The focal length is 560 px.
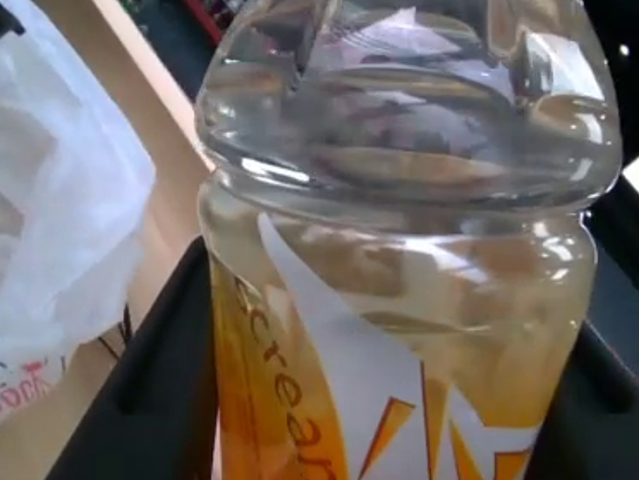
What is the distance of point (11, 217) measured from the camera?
35.9cm

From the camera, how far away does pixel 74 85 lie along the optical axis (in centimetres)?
34.2

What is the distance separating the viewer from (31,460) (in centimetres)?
28.3

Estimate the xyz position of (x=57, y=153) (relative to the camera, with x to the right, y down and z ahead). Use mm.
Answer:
(-160, -52, 340)

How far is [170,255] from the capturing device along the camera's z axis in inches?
20.75

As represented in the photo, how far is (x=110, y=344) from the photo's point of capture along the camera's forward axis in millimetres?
459

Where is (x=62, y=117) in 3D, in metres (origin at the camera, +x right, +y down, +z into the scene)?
(-0.157, -0.074, 0.340)

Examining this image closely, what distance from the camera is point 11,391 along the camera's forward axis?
0.775 ft

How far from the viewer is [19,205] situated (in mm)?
353

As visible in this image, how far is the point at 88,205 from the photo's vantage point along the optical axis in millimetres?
329

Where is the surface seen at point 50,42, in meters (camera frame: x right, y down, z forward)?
(-0.166, -0.122, 0.346)

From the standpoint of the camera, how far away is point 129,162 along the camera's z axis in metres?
0.34
